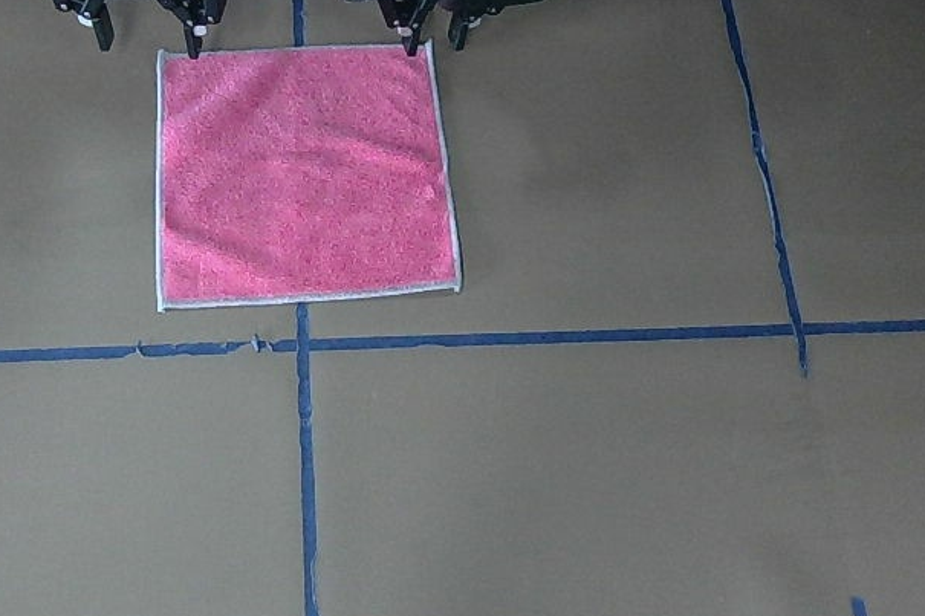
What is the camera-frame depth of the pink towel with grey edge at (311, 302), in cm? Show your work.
Opposite edges: (165, 314), (457, 291)
Physical span ≈ 23.5 cm
Span in pixels = √((457 − 165)² + (314 − 291)²) = 293 px
Focal length ≈ 1060 px
Distance = focal length × physical span ÷ span in pixels = 1060 × 23.5 ÷ 293 = 85.0 cm
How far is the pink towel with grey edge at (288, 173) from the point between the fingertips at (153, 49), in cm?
15.8
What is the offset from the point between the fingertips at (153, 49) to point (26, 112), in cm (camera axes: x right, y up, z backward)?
-11.2, -5.2, -1.1
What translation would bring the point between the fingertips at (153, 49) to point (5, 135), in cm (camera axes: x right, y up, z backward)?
-12.5, -7.4, 0.6
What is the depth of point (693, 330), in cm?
85.0
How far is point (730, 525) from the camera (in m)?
0.79
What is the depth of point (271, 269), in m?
0.86
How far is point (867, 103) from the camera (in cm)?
95.4
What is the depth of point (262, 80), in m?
0.92
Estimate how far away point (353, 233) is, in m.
0.87
